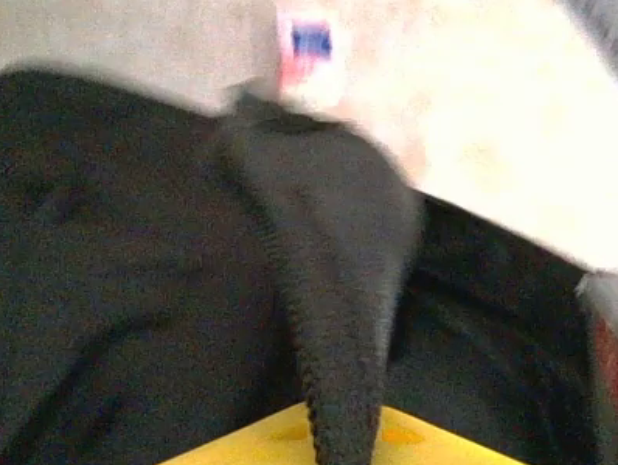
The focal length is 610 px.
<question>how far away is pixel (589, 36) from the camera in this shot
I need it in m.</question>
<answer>0.656 meters.</answer>
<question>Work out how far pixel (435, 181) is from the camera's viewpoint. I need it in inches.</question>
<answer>20.6 inches.</answer>
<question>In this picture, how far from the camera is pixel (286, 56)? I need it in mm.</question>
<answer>482 millimeters.</answer>
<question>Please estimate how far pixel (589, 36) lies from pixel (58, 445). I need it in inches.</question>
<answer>25.4 inches.</answer>
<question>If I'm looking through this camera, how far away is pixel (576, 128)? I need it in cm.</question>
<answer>60.1 centimeters.</answer>
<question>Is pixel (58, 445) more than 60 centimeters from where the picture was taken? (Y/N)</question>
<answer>N.</answer>
